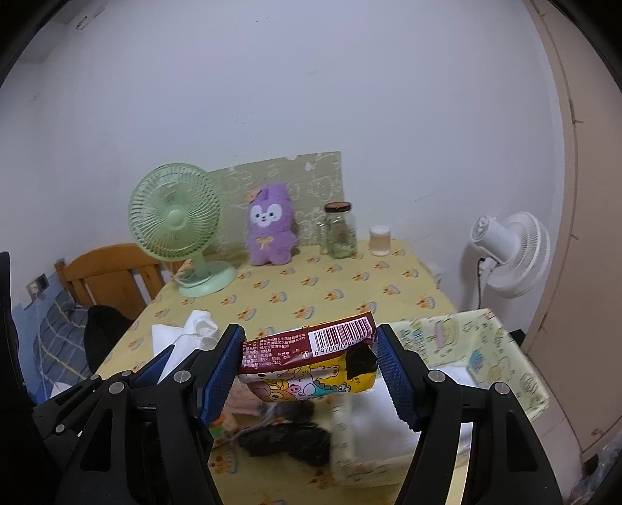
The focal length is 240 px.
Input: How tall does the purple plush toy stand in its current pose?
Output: 18.9 centimeters
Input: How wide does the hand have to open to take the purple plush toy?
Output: 12.0 centimeters
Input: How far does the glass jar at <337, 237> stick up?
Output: 13.9 centimeters
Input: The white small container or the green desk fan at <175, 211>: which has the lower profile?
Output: The white small container
